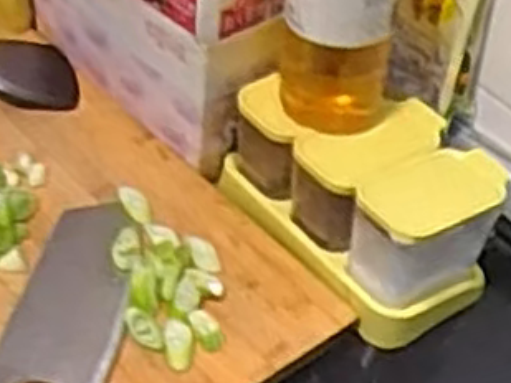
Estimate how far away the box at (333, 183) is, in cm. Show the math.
Opposite edges: (254, 80), (471, 305)
Physical size ≈ 24.1 cm
Apparent size = √((471 - 254)² + (305 - 80)²) = 313 px
Focal length ≈ 1120 px
Distance from the camera = focal length × physical size / apparent size = 1120 × 24.1 / 313 = 86.2 cm
